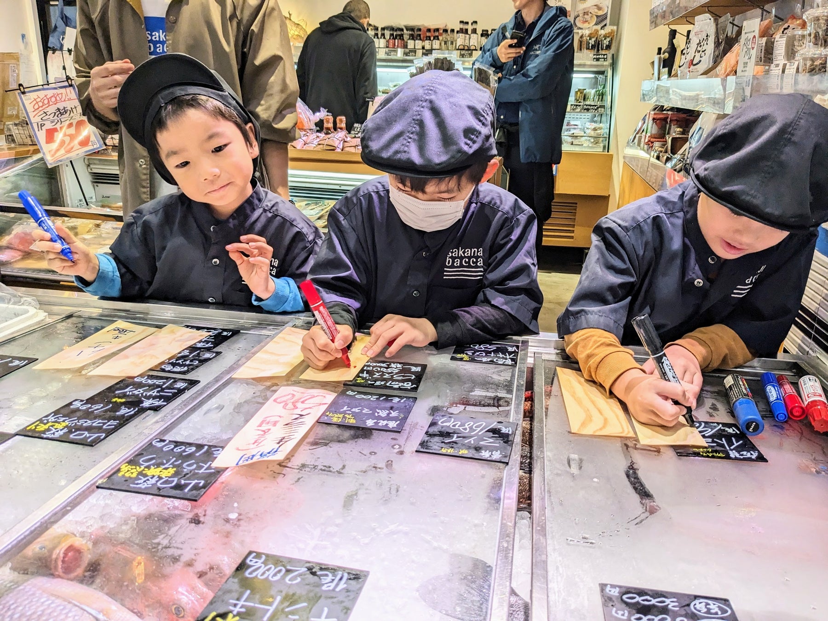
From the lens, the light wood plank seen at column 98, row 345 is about 109.4 cm away.
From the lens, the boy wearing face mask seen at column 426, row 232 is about 121.6 cm away.
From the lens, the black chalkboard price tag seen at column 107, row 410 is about 92.9 cm away.
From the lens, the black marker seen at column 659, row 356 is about 97.8 cm away.
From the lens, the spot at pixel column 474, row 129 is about 105.2 cm away.
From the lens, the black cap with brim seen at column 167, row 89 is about 127.0 cm away.
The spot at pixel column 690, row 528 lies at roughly 77.1 cm from the camera.
